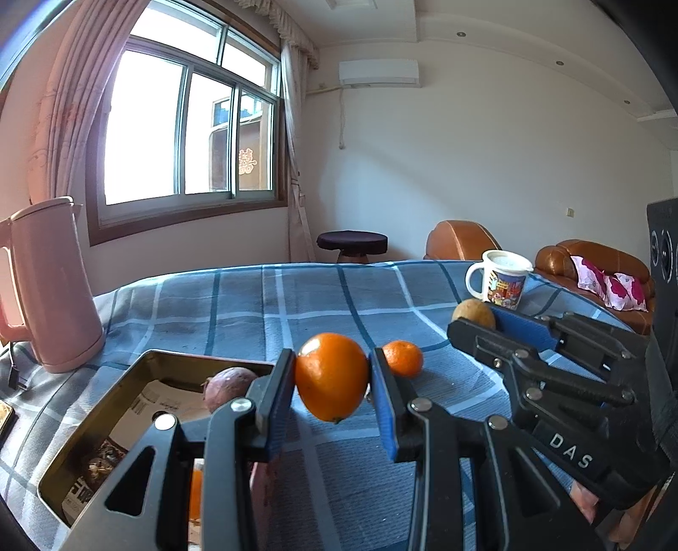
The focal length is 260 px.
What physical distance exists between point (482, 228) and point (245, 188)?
1.73m

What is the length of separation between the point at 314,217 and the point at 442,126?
160.3 cm

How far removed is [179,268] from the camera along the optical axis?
4.007ft

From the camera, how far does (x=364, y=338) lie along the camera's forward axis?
332 millimetres

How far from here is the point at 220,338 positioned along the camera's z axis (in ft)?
1.02

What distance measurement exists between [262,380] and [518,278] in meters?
0.43

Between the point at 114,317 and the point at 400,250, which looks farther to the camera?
the point at 400,250

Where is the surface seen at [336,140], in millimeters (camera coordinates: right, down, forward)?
(49, -1478, 2256)

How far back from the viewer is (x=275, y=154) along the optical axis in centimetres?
205.7

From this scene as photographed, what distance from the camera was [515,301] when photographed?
37.5 centimetres

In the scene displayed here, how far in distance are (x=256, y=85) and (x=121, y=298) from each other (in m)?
2.05

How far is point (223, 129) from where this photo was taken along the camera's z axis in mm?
1455

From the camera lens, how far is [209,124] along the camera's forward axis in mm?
1309

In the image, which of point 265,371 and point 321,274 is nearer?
point 265,371

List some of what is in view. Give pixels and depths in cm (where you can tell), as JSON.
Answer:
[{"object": "open tin box", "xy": [94, 424]}, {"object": "purple-brown fruit", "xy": [229, 382], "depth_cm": 17.7}, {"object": "pink kettle", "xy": [47, 288]}, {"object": "small mandarin", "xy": [403, 358], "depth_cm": 24.2}]

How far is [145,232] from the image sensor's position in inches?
38.14

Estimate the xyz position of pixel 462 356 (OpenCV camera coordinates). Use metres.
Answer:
(0.159, 0.081, 0.280)
